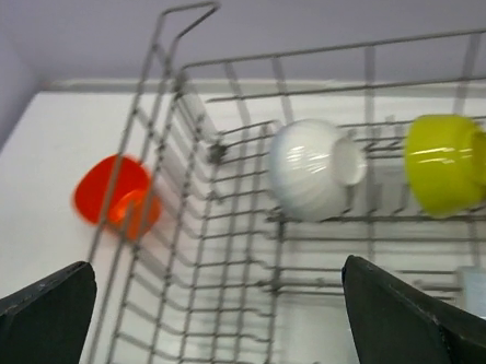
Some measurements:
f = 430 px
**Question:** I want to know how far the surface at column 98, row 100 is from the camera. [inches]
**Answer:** 32.4 inches

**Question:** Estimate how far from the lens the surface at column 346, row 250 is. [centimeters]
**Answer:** 52.9 centimeters

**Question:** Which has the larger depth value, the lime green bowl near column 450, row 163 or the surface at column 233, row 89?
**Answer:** The surface at column 233, row 89

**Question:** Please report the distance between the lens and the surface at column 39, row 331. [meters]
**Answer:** 0.103 meters

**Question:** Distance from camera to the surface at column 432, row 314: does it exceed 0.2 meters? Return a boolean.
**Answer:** False

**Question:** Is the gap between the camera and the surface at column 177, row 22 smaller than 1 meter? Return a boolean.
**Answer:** True

